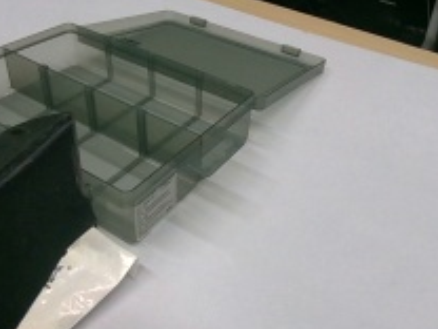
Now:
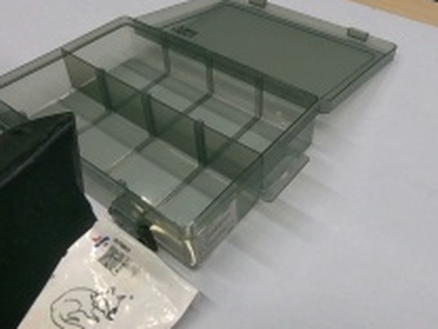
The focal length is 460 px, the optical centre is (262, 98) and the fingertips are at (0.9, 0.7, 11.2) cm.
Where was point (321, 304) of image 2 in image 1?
[255, 270]
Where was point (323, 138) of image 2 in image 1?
[257, 134]
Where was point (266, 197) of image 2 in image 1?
[204, 173]
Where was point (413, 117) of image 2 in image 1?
[340, 118]
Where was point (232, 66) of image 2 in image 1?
[174, 67]
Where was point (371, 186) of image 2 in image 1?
[302, 173]
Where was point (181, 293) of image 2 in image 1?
[119, 262]
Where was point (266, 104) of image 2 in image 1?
[205, 104]
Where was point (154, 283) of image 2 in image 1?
[93, 255]
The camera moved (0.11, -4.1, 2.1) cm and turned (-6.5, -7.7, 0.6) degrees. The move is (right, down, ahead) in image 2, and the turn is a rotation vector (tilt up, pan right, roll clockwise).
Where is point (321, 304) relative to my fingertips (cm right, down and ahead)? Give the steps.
Same point in image 1: (255, 270)
Lens distortion: small
Corrected for the turn = (255, 270) rotated by (6.5, 7.7, -0.6) degrees = (318, 213)
Disparity in y = 213 − 304 = -91 px
Pixels from centre = 213 − 98 = 115 px
Depth = (focal length × move down − pixels from centre × move ahead) / disparity = (460 × (-4.1) − 115 × 2.1) / (-91) = (-1886 − 241.5) / (-91) = -2127.5 / (-91) = 23.4 cm
Right of the camera = (x − centre x) × depth / focal length = (321 − 262) × 23.4 / 460 = 3.0 cm
Down from the camera = (y − centre y) × depth / focal length = (304 − 98) × 23.4 / 460 = 10.5 cm
From the fingertips = (right, down, depth) − fingertips = (3.0, 10.5, 23.4) − (0.9, 0.7, 11.2) = (2.1, 9.8, 12.2) cm
Between the fingers? no
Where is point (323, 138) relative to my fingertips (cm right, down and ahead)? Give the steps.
Same point in image 1: (257, 134)
Lens distortion: small
Corrected for the turn = (257, 134) rotated by (6.5, 7.7, -0.6) degrees = (319, 81)
Disparity in y = 81 − 138 = -57 px
Pixels from centre = 81 − 98 = -17 px
Depth = (focal length × move down − pixels from centre × move ahead) / disparity = (460 × (-4.1) − (-17) × 2.1) / (-57) = (-1886 − (-35.7)) / (-57) = -1850.3 / (-57) = 32.5 cm
Right of the camera = (x − centre x) × depth / focal length = (323 − 262) × 32.5 / 460 = 4.3 cm
Down from the camera = (y − centre y) × depth / focal length = (138 − 98) × 32.5 / 460 = 2.8 cm
From the fingertips = (right, down, depth) − fingertips = (4.3, 2.8, 32.5) − (0.9, 0.7, 11.2) = (3.4, 2.1, 21.3) cm
Between the fingers? no
